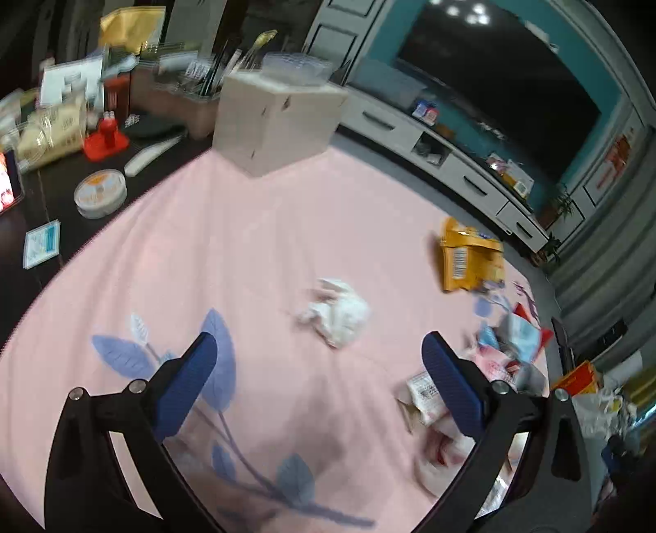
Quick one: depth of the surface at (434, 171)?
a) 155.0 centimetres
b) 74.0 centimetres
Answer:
a
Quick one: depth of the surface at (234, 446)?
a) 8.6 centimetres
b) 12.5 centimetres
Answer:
b
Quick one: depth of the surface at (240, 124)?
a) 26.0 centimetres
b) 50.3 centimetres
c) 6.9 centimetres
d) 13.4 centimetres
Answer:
a
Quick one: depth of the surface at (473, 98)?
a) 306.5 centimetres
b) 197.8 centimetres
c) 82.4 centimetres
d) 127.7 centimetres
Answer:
d
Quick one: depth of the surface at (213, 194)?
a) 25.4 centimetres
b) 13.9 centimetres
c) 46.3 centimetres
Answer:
a
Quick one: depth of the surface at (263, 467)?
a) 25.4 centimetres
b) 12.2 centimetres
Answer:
b
